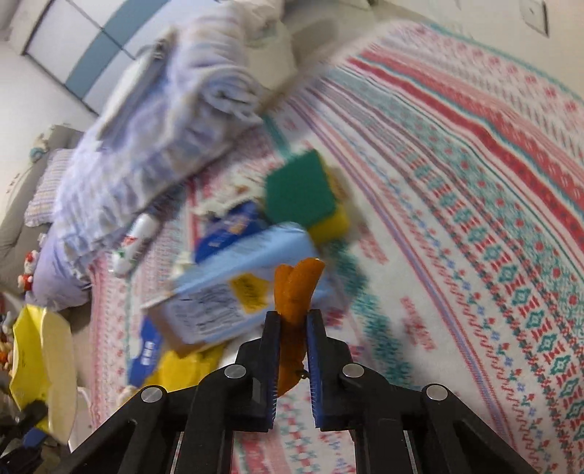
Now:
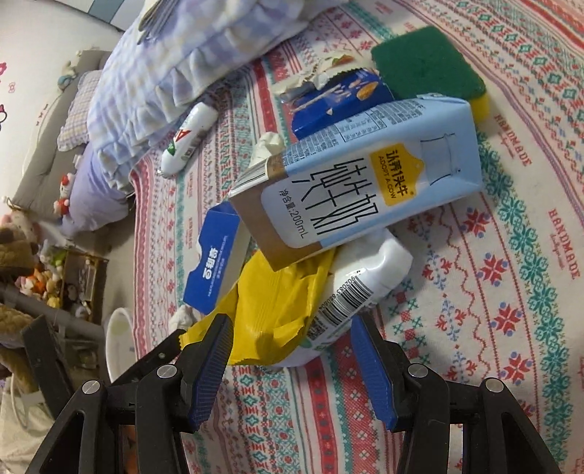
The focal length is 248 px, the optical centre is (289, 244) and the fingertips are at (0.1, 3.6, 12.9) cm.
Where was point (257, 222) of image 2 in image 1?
[162, 326]
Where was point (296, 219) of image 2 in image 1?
[187, 324]
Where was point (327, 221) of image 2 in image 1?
[208, 326]
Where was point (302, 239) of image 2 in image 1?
[193, 338]
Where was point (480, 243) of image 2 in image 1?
[338, 334]
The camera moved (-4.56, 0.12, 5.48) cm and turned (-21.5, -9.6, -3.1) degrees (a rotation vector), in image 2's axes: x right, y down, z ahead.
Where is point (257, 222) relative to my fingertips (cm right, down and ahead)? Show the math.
Same point in image 1: (162, 326)
Lens distortion: too large to triangulate
Estimated depth ≈ 11.8 cm
Right of the camera = (x - centre x) * depth / focal length = (257 - 289) * 11.8 / 248 = -1.5 cm
Down from the camera = (y - centre y) * depth / focal length = (222 - 244) * 11.8 / 248 = -1.0 cm
Offset = (right, down, depth) - fingertips = (-1.5, -1.0, 11.8) - (0.1, 3.6, 12.9) = (-1.6, -4.6, -1.1) cm
If I closed now, would that point be between the fingertips? no
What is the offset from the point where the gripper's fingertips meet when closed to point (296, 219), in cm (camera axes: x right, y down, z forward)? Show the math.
Same point in image 1: (187, 324)
Lens distortion: too large to triangulate
Estimated depth ≈ 11.6 cm
Right of the camera = (x - centre x) * depth / focal length = (296 - 289) * 11.6 / 248 = 0.3 cm
Down from the camera = (y - centre y) * depth / focal length = (219 - 244) * 11.6 / 248 = -1.2 cm
Offset = (right, down, depth) - fingertips = (0.3, -1.2, 11.6) - (0.1, 3.6, 12.9) = (0.2, -4.8, -1.3) cm
If I closed now, would that point be between the fingertips? no
